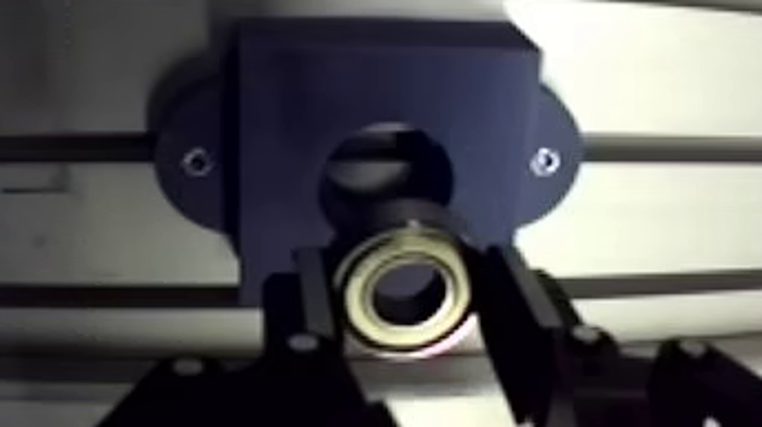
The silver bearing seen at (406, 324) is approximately 2.7 centimeters in width.
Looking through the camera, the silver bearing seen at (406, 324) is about 17.9 centimeters away.
